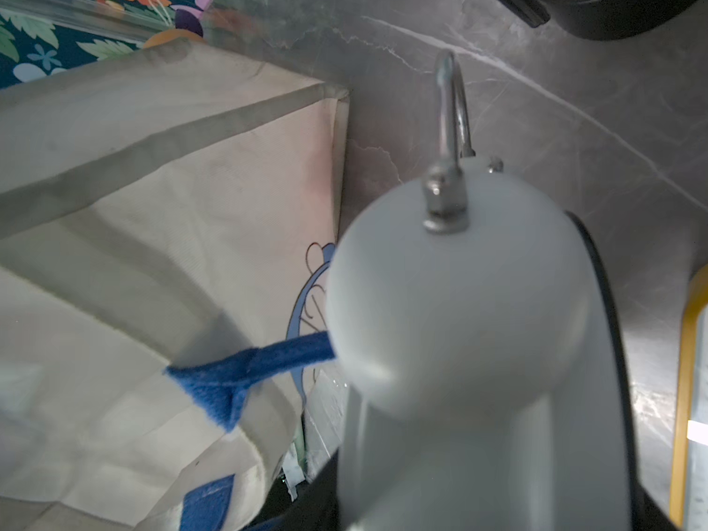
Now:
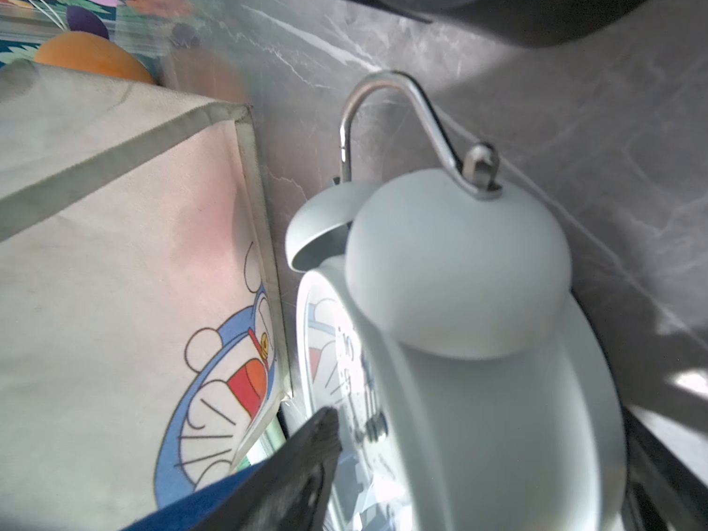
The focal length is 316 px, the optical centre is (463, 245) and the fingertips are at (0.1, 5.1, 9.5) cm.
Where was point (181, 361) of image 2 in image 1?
[304, 260]
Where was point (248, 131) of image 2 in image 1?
[345, 109]
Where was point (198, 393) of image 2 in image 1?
[310, 290]
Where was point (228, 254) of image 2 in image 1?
[329, 196]
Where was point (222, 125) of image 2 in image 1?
[328, 102]
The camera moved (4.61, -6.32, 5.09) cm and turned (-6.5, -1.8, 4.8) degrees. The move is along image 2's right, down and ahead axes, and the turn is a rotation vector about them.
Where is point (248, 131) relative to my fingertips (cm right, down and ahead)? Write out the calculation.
Match in image 1: (345, 109)
Lens distortion: small
Corrected for the turn = (345, 109) rotated by (6.5, 1.8, -4.8) degrees = (337, 77)
Disparity in x = 337 - 248 = 89 px
Pixels from centre = 337 - 463 = -126 px
Depth = (focal length * move right - pixels from centre * move ahead) / disparity = (316 * 4.61 - (-126) * 5.09) / 89 = (1456.76 - (-641.34)) / 89 = 2098.1 / 89 = 23.6 cm
Right of the camera ≈ -16.2 cm
Down from the camera ≈ -8.0 cm
From the fingertips = (right, down, depth) - fingertips = (-16.2, -8.0, 23.6) - (0.1, 5.1, 9.5) = (-16.3, -13.1, 14.1) cm
Between the fingers? no
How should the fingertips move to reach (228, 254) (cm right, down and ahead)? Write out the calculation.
Match in image 1: (329, 196)
Lens distortion: small
Corrected for the turn = (329, 196) rotated by (6.5, 1.8, -4.8) degrees = (333, 171)
Disparity in x = 333 - 228 = 105 px
Pixels from centre = 333 - 463 = -130 px
Depth = (focal length * move right - pixels from centre * move ahead) / disparity = (316 * 4.61 - (-130) * 5.09) / 105 = (1456.76 - (-661.7)) / 105 = 2118.46 / 105 = 20.2 cm
Right of the camera ≈ -15.2 cm
Down from the camera ≈ 0.5 cm
From the fingertips = (right, down, depth) - fingertips = (-15.2, 0.5, 20.2) - (0.1, 5.1, 9.5) = (-15.3, -4.6, 10.7) cm
Between the fingers? no
